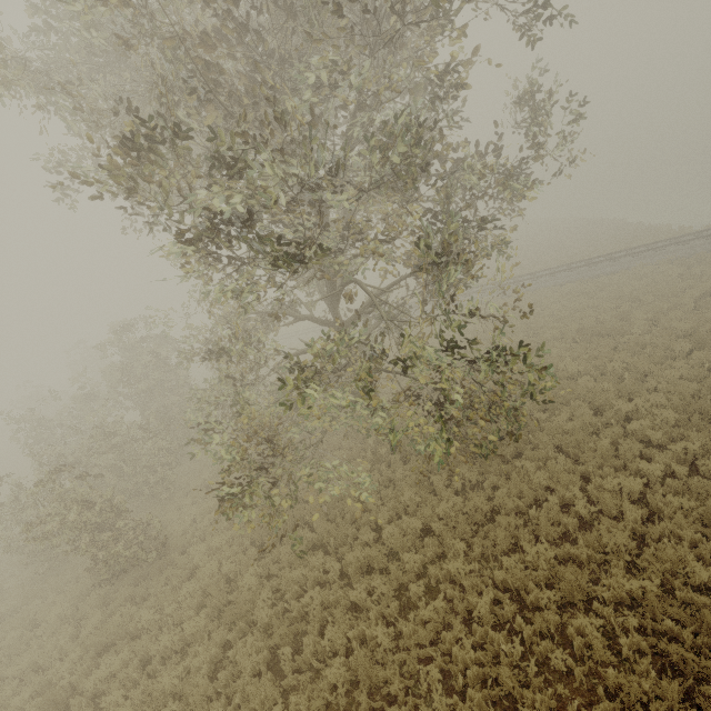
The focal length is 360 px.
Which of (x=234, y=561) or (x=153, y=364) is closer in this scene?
(x=234, y=561)

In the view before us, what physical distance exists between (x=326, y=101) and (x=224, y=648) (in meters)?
12.6

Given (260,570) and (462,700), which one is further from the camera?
(260,570)

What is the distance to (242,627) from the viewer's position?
8.75m

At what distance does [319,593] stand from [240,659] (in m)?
2.10

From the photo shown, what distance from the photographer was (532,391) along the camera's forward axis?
789cm

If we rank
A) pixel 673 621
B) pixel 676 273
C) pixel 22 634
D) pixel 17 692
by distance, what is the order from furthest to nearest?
pixel 676 273
pixel 22 634
pixel 17 692
pixel 673 621

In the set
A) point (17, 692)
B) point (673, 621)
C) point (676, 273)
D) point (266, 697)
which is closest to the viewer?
point (673, 621)

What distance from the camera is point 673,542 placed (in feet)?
23.3

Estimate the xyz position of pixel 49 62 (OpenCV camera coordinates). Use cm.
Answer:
(-669, -640, 777)

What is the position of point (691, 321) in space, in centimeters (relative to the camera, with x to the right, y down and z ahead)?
(1324, -134, 1401)

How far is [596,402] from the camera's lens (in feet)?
38.7

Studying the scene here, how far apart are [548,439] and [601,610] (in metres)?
4.67

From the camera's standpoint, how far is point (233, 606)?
9023 millimetres

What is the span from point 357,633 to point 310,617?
115 centimetres

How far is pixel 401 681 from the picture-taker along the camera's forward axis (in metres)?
6.71

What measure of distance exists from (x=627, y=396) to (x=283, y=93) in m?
13.4

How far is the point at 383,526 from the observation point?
10062 mm

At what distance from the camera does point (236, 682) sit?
780cm

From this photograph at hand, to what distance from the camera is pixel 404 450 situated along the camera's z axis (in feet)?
43.5

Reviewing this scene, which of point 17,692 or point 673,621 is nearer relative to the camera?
point 673,621

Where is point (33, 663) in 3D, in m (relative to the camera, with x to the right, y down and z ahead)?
(-9.04, 8.67, 9.99)
